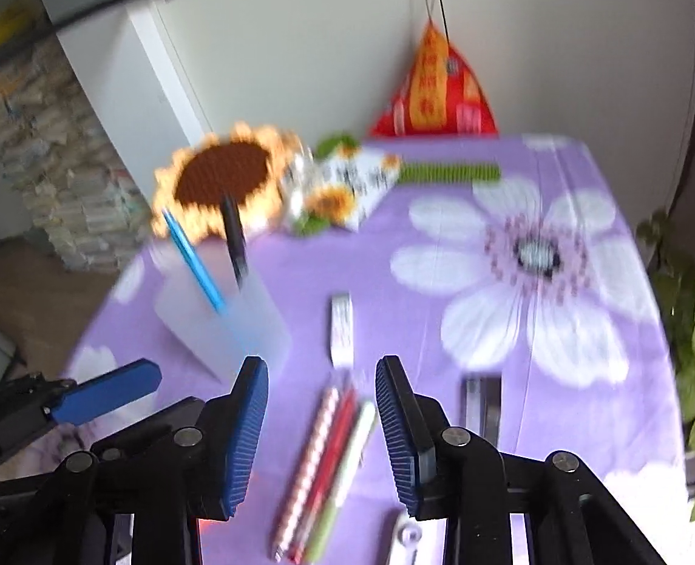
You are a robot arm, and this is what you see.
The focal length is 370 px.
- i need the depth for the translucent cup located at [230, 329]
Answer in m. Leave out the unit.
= 0.231
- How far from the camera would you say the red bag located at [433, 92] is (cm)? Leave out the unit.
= 48.2
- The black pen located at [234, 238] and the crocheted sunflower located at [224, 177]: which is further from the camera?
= crocheted sunflower
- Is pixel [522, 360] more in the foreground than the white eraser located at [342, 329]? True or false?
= true
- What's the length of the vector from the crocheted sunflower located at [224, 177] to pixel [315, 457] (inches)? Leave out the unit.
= 12.4
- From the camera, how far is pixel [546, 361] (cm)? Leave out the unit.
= 24.5
